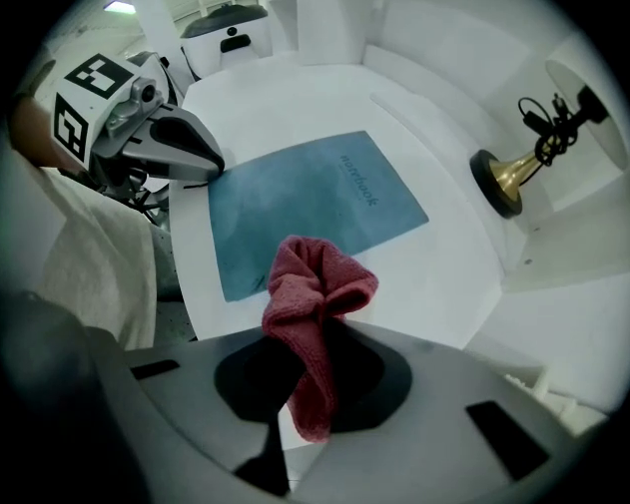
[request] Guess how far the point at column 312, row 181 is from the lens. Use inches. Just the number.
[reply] 5.9
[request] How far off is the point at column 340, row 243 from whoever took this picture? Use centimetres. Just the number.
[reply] 13.7
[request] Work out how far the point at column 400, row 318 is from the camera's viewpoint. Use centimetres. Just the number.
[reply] 12.4
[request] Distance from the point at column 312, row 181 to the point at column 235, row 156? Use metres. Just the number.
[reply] 0.113
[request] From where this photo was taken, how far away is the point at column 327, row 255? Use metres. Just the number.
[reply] 0.122
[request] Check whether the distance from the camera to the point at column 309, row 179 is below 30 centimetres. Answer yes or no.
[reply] yes
